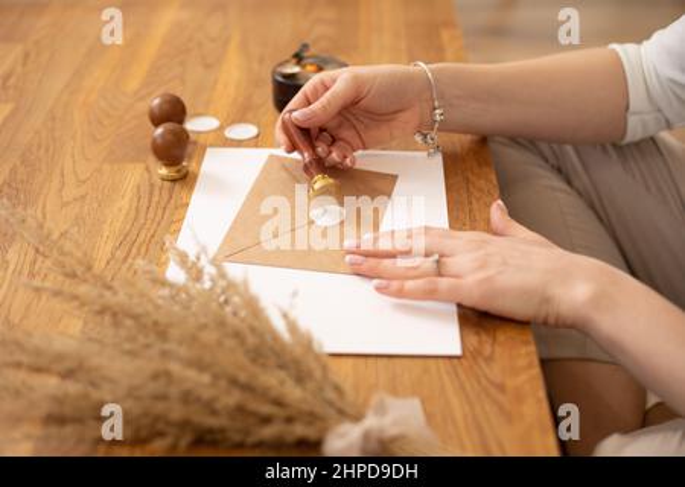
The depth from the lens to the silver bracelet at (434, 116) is 963 mm.
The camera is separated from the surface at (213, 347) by 665 mm.
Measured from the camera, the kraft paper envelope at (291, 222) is 863 mm away.
